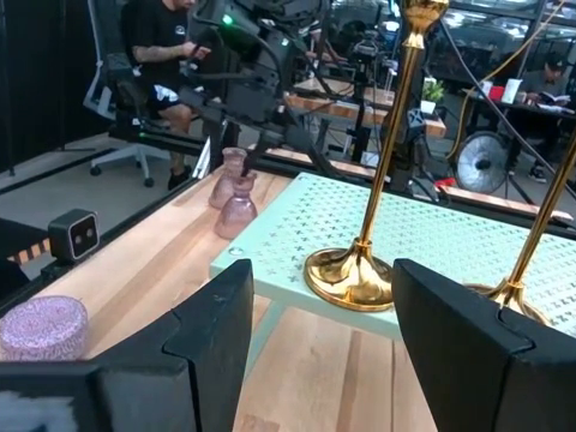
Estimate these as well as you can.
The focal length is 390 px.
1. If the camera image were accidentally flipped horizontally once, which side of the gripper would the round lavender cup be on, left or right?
Right.
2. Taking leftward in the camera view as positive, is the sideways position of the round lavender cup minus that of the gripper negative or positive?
Positive.
